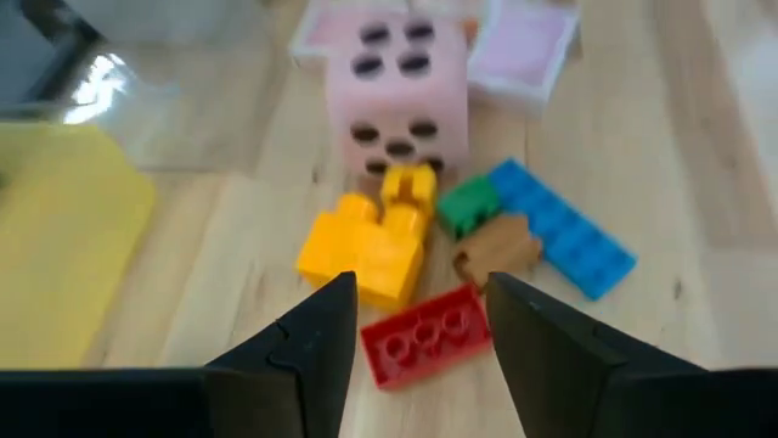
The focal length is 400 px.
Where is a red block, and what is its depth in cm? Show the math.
Position in the image: (424, 341)
Opposite edges: (413, 306), (441, 371)
Size in pixels = sqrt((441 - 413)^2 + (371 - 306)^2) = 71 px
Physical size ≈ 3.4 cm
Depth = focal length * physical size / size in pixels = 400 * 3.4 / 71 = 19.2 cm
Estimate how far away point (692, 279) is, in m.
0.210
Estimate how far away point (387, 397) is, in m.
0.209
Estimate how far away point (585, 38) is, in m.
0.305
